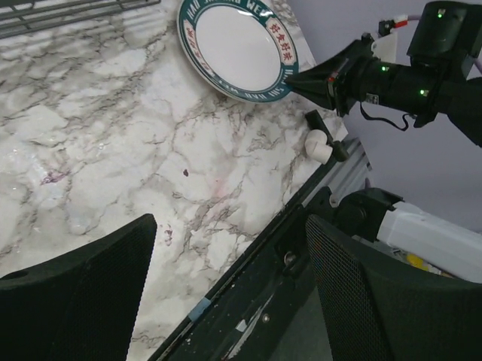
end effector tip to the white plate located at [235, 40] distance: 16.2 inches.
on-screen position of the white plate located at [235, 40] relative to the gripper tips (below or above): Above.
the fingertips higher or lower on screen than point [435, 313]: Higher.
